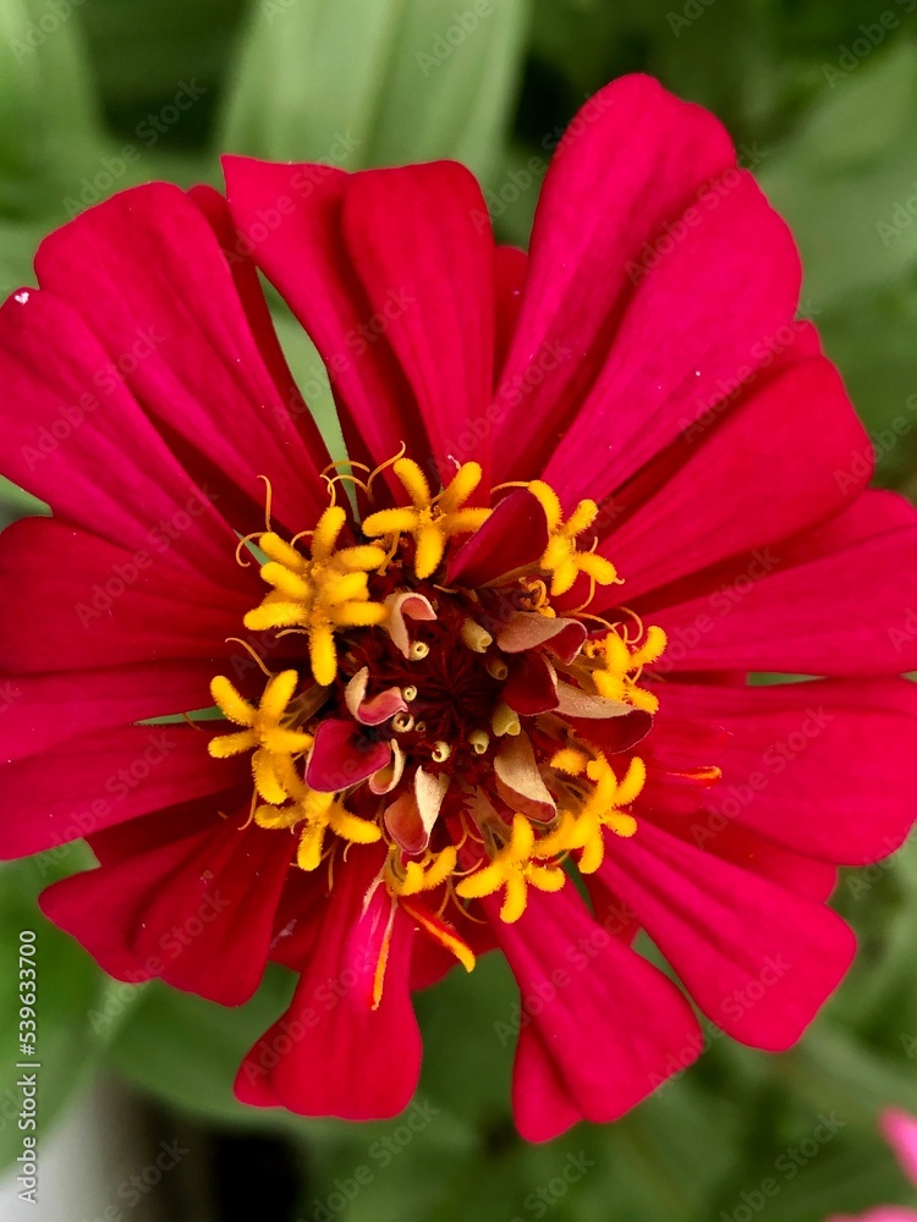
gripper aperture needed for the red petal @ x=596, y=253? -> 10 millimetres
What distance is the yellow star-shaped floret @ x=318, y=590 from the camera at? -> 110 millimetres
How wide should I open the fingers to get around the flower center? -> 29 millimetres
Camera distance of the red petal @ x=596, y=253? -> 114 millimetres
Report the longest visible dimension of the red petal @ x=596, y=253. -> 27 millimetres
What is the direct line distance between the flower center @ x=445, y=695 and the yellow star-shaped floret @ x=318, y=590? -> 12 millimetres
